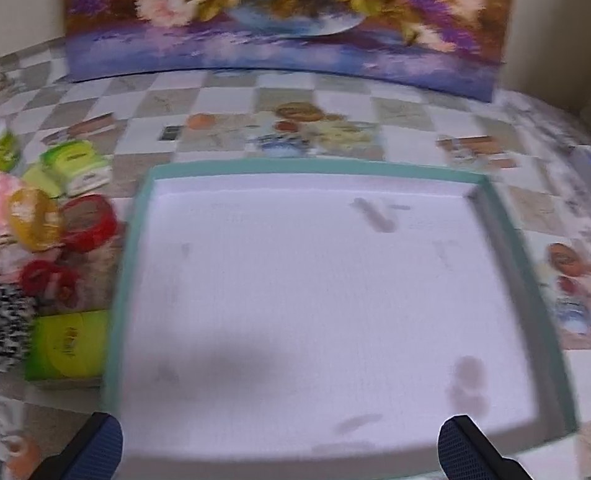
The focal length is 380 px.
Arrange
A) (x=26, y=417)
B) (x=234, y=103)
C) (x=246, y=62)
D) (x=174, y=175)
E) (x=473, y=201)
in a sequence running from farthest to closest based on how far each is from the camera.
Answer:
1. (x=246, y=62)
2. (x=234, y=103)
3. (x=473, y=201)
4. (x=174, y=175)
5. (x=26, y=417)

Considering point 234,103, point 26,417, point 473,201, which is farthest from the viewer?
point 234,103

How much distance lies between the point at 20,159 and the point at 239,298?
299 mm

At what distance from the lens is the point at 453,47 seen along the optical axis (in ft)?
1.404

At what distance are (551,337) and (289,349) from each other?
0.188 metres

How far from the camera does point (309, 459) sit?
189mm

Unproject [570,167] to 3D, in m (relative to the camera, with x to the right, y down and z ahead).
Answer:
(0.363, -0.112, 0.406)

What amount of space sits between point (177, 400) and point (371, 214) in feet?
0.664

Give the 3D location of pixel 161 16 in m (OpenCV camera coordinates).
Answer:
(-0.163, -0.295, 0.408)

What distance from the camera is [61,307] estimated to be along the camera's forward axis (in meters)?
0.216

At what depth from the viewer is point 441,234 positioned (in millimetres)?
300

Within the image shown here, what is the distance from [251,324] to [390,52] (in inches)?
15.35

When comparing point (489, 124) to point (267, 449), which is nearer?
point (267, 449)

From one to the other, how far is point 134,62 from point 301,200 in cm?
32.9

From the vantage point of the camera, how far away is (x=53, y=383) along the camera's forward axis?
0.191m

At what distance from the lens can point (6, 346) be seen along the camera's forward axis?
0.194m

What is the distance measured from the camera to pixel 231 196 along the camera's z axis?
0.305 m

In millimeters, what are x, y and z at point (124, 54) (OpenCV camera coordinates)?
(-220, -259, 434)

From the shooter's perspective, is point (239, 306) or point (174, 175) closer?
point (239, 306)

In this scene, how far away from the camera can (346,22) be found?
0.420m

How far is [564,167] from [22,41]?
0.859m

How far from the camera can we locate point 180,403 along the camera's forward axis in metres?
0.203
